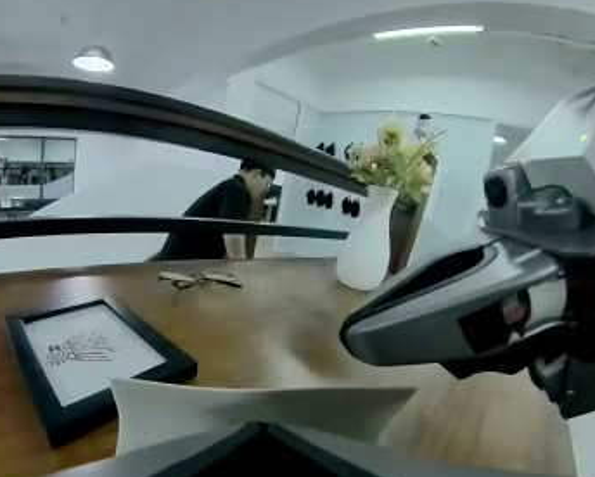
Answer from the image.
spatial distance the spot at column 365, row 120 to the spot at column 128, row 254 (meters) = 3.67
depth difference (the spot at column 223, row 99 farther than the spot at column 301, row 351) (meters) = 2.90
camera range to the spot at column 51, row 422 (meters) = 0.08
